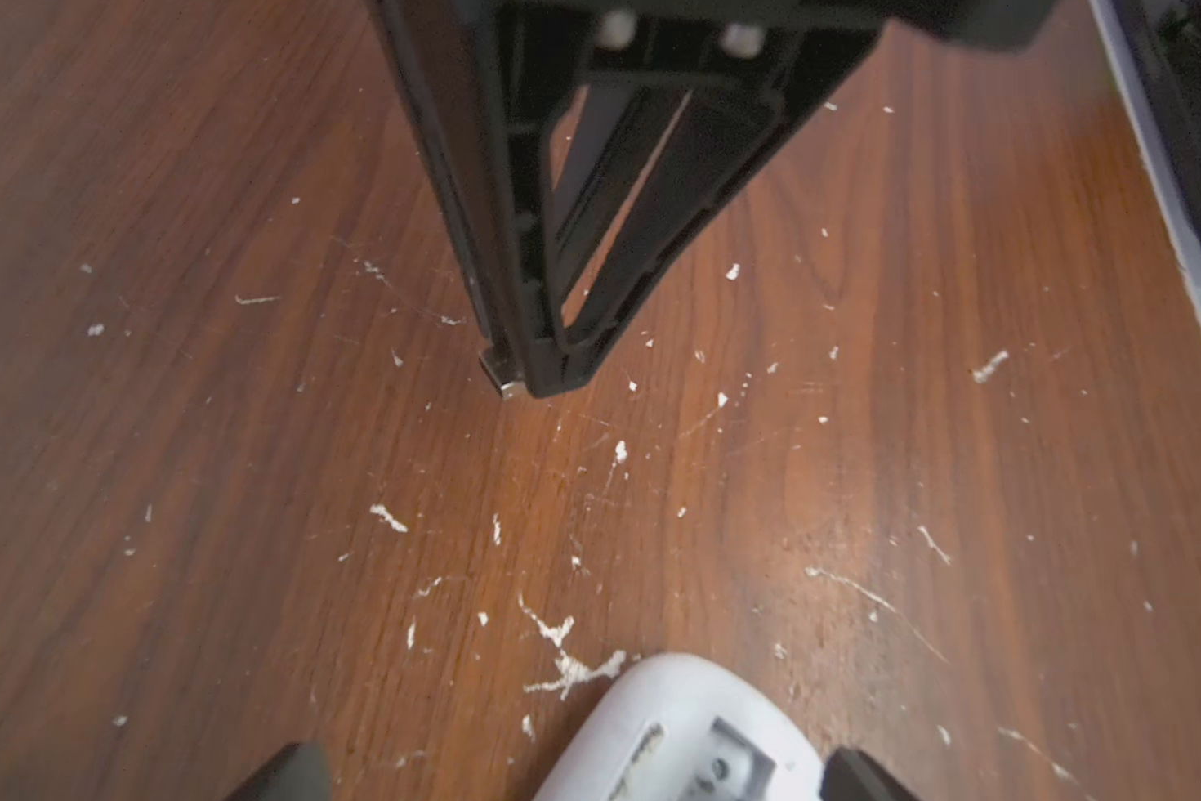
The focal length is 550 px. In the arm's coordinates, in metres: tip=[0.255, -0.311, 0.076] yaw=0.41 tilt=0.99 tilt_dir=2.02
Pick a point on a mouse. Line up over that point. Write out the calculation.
Mouse: at (667, 761)
Spot straight below the gripper: (577, 756)
Gap right in the image: about 0.019 m
Gap up in the image: about -0.002 m
Image right, in the arm's axes = (cos(yaw), sin(yaw)) = (cos(0.41), sin(0.41)) = (0.917, 0.399)
Image up, in the arm's axes = (-sin(yaw), cos(yaw)) = (-0.399, 0.917)
Move = gap right * image right + gap up * image up = 0.019 * (0.917, 0.399) + (-0.002) * (-0.399, 0.917) = (0.018, 0.006) m
Target = tip + move = (0.255, -0.311) + (0.018, 0.006) = (0.273, -0.305) m
Length of the move = sqrt(0.018^2 + 0.006^2) = 0.019 m
Lined up already (within 0.02 m)? 0.019 < 0.02, so yes
